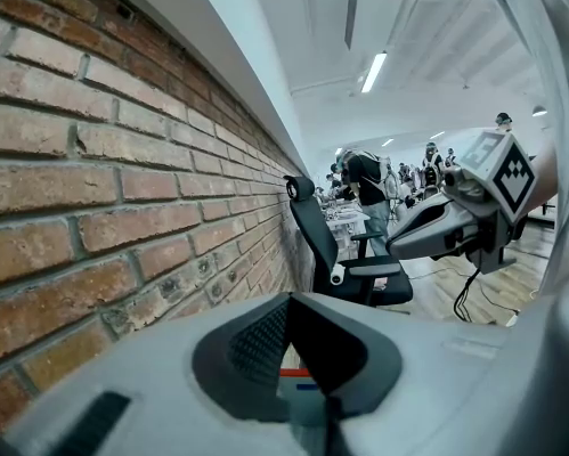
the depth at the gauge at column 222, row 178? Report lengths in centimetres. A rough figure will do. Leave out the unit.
not in this picture
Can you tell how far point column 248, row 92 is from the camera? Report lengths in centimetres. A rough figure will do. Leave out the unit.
52
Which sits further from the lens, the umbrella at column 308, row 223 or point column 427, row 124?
not found
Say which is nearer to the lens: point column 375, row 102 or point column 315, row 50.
point column 315, row 50
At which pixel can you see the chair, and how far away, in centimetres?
column 354, row 259, 131 centimeters
